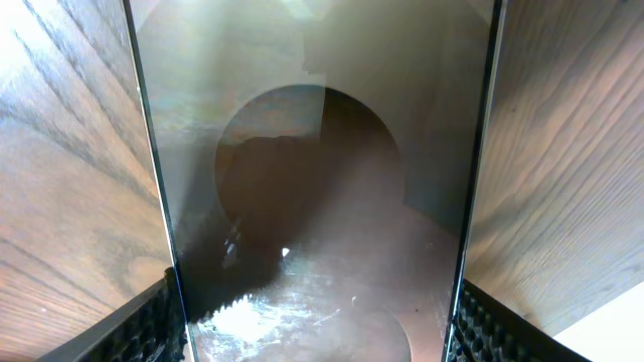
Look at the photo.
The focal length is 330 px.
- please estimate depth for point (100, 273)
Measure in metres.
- about 0.184 metres
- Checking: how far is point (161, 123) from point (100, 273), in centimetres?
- about 15.3 centimetres
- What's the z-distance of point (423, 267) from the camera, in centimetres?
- about 8.7 centimetres
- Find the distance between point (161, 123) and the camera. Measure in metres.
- about 0.078 metres
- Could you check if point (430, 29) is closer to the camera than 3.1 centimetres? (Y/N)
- N
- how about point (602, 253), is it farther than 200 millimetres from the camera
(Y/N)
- Y
